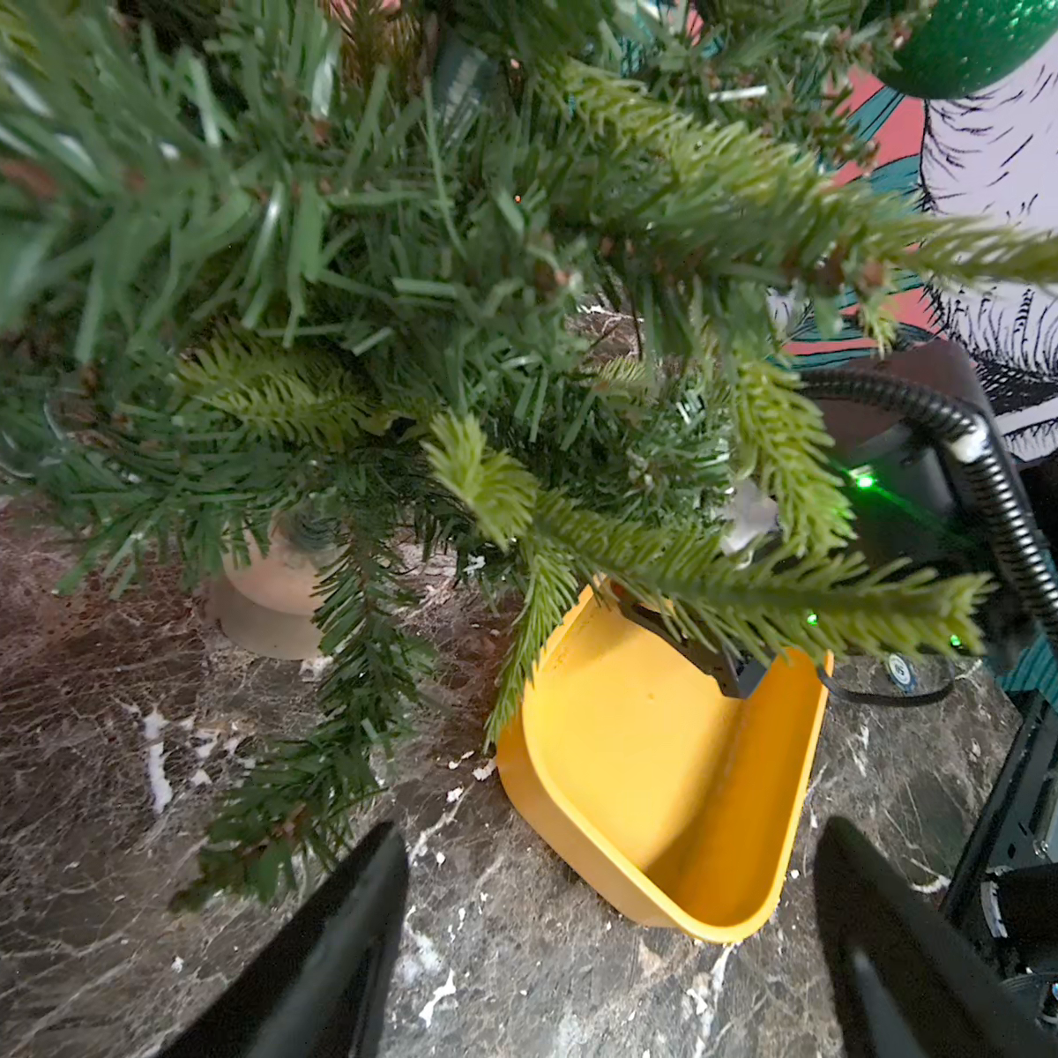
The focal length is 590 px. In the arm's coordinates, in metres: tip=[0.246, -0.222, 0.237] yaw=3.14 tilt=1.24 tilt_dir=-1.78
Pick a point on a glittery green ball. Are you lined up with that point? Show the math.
Glittery green ball: at (979, 38)
Spot straight below the gripper: (327, 975)
Error right in the picture ≈ 0.047 m
Error up in the picture ≈ 0.156 m
Picture right, in the arm's axes = (cos(yaw), sin(yaw)) = (cos(3.14), sin(3.14)) = (-1.000, 0.002)
Picture up, in the arm's axes = (-sin(yaw), cos(yaw)) = (-0.002, -1.000)
Move = error right × picture right + error up × picture up = 0.047 × (-1.000, 0.002) + 0.156 × (-0.002, -1.000) = (-0.047, -0.156) m
Target = tip + move = (0.246, -0.222) + (-0.047, -0.156) = (0.199, -0.378) m
Length of the move = √((-0.047)² + (-0.156)²) = 0.163 m
Lined up (within 0.02 m)? 0.163 ≥ 0.02, so no
